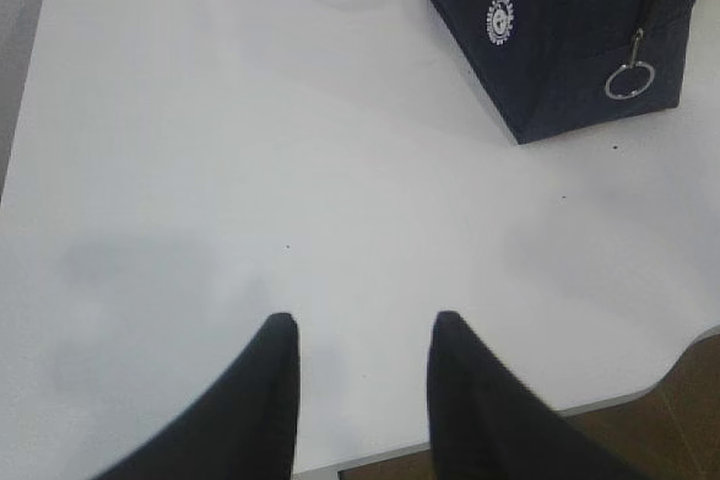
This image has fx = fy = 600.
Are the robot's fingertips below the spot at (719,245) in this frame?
Yes.
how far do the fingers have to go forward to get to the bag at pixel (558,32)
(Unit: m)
About 0.288 m.
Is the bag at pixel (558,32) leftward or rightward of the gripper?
Right.
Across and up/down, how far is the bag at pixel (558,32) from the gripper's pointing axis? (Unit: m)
0.124 m to the right, 0.036 m up.
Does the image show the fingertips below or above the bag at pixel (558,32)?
Below.
